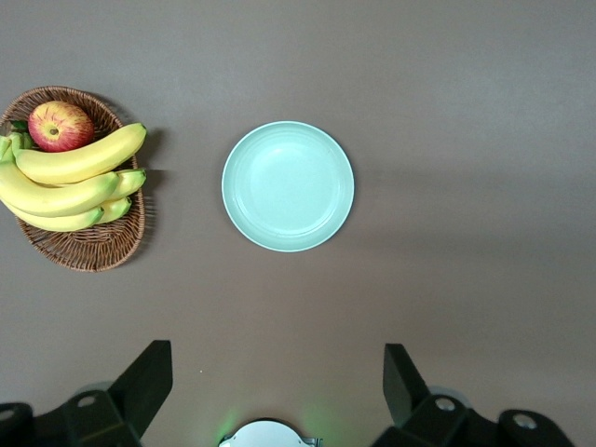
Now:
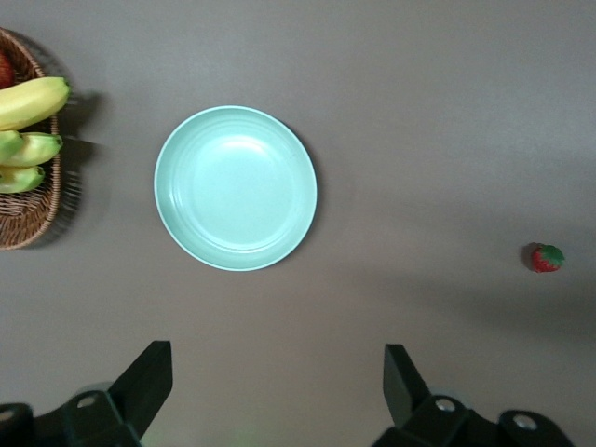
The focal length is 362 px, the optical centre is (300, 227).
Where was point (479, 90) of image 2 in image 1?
[464, 77]
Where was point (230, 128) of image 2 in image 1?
[275, 139]
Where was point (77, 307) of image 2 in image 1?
[166, 307]
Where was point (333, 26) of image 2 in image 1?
[345, 46]
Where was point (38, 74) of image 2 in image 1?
[117, 123]
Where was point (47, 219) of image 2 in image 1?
[137, 238]
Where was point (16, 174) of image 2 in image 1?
[112, 206]
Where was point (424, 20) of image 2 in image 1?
[414, 30]
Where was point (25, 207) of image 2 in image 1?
[112, 232]
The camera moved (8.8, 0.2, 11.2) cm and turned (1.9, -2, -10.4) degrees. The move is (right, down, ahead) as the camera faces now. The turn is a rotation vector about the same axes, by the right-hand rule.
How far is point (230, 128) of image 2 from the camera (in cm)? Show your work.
Same point in image 1: (275, 139)
Lens distortion: small
With the camera's turn undone = (275, 139) rotated by (-1.9, 2, 10.4) degrees = (303, 150)
Shift in x = 303 − 230 = 73 px
Pixels from centre = 303 − 300 = 3 px
Depth = (focal length × move right − pixels from centre × move ahead) / shift = (362 × 8.8 − 3 × 11.2) / 73 = (3185.6 − 33.6) / 73 = 3152 / 73 = 43.2 cm
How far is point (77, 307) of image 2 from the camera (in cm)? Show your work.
Same point in image 1: (166, 307)
Lens distortion: small
With the camera's turn undone = (166, 307) rotated by (-1.9, 2, 10.4) degrees = (166, 294)
Shift in x = 166 − 77 = 89 px
Pixels from centre = 166 − 300 = -134 px
Depth = (focal length × move right − pixels from centre × move ahead) / shift = (362 × 8.8 − (-134) × 11.2) / 89 = (3185.6 − (-1500.8)) / 89 = 4686.4 / 89 = 52.7 cm
